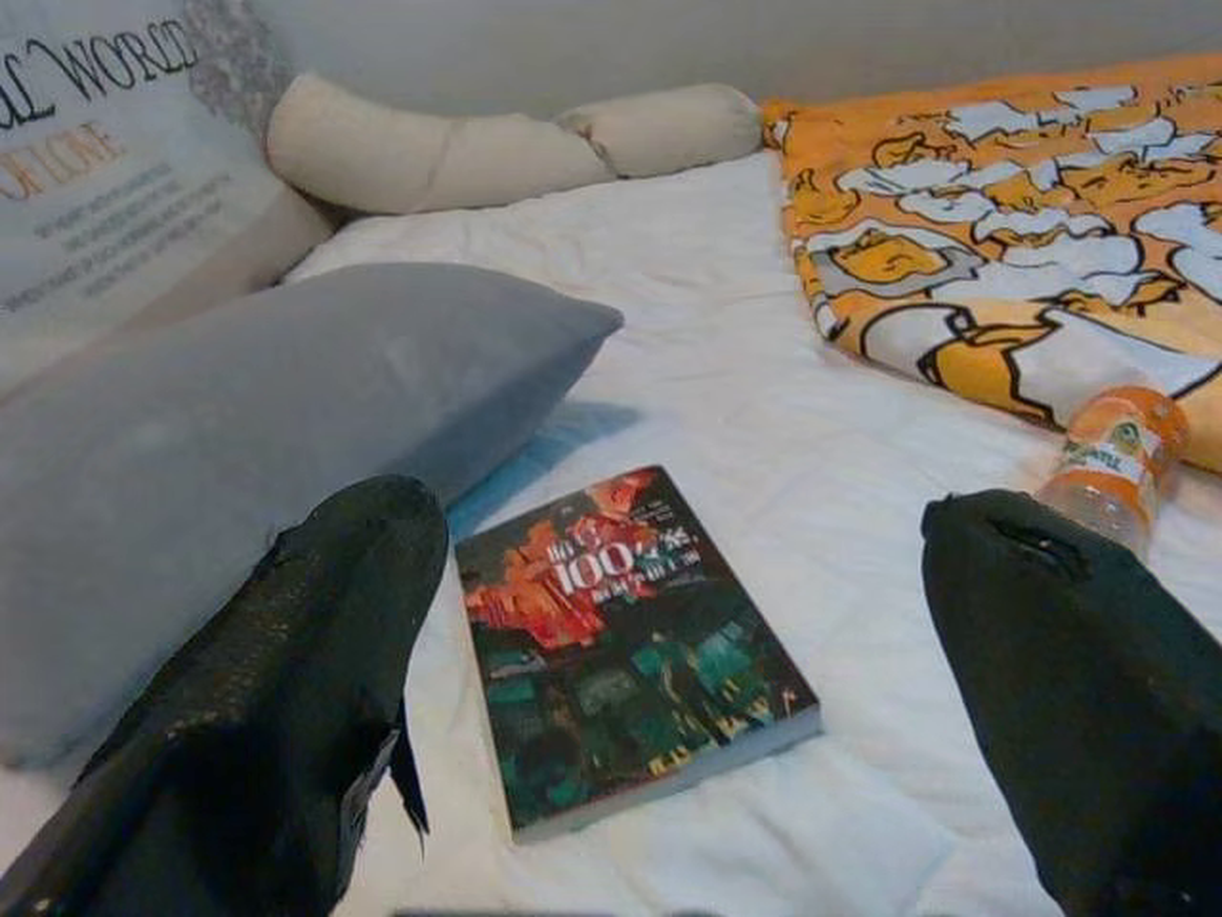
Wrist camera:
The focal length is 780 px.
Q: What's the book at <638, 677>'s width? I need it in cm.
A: about 13.5 cm
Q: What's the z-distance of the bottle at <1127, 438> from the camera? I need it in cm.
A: about 39.2 cm
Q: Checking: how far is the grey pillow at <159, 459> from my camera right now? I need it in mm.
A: about 366 mm
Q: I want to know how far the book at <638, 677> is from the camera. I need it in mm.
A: about 364 mm
